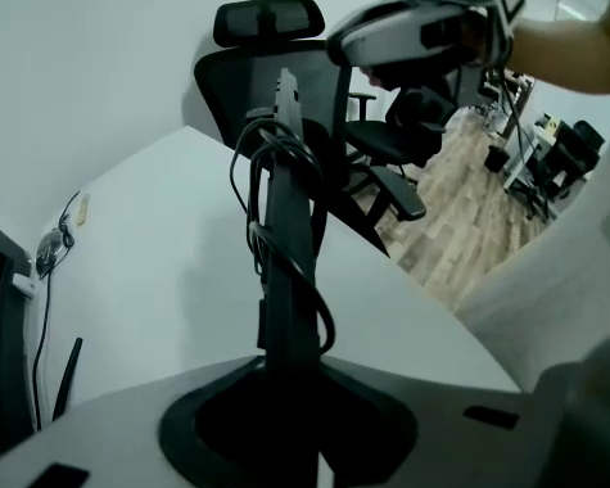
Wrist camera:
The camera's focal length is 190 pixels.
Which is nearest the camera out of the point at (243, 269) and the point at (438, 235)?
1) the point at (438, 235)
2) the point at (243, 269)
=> 2)
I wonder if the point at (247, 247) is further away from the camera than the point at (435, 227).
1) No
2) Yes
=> 1)
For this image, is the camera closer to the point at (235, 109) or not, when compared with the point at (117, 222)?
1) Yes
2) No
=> 2)
